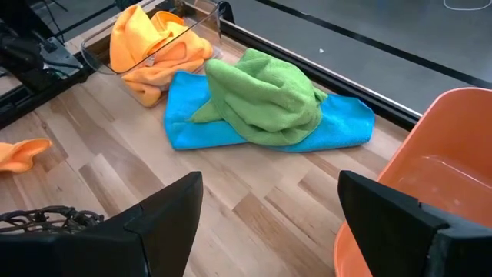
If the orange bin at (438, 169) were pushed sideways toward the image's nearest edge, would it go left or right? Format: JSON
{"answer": "right"}
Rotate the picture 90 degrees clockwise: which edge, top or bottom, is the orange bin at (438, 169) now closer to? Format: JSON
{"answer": "bottom"}
